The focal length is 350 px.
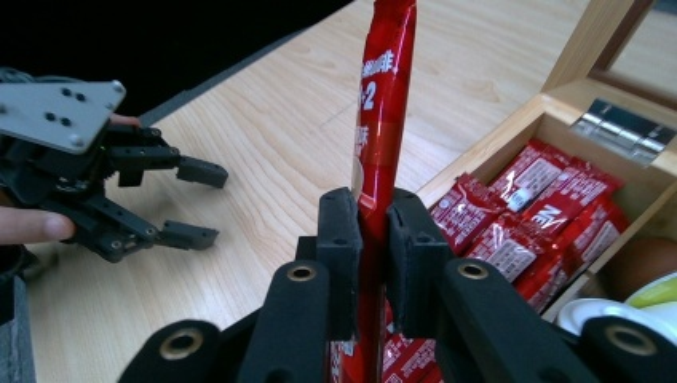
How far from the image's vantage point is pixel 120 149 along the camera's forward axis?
255 mm

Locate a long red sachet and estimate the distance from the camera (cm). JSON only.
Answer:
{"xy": [382, 120], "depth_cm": 8.7}

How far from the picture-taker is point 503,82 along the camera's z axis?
31.5 centimetres

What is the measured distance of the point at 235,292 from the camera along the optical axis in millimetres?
250

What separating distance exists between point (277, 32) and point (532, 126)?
130.3 centimetres

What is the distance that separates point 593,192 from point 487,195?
5.9cm

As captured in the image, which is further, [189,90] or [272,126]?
[189,90]

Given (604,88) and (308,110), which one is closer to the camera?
(604,88)

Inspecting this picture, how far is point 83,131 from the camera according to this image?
197 mm

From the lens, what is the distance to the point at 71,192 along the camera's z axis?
22.2cm

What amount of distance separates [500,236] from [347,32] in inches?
13.21

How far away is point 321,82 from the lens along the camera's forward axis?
0.369 metres

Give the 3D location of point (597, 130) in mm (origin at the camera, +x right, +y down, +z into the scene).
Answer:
(137, -32, 182)

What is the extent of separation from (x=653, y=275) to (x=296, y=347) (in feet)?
0.613

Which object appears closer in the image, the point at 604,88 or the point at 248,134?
the point at 604,88

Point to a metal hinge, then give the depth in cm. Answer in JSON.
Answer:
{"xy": [623, 128], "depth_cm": 17.5}

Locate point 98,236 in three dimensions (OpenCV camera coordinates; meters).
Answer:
(-0.154, 0.029, 0.221)

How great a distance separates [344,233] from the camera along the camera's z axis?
0.262 feet

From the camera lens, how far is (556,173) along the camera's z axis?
19.3 cm
